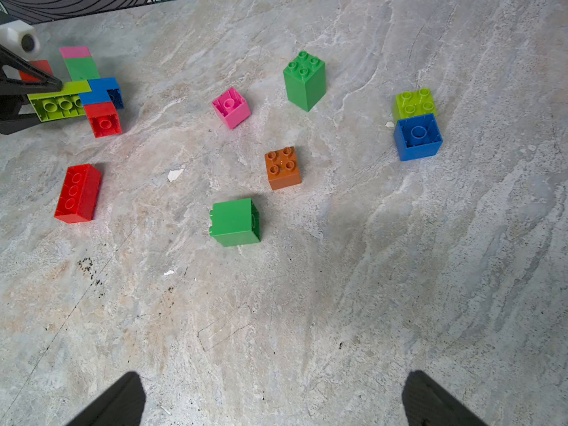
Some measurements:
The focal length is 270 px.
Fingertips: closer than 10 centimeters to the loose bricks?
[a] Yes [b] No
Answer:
[b] No
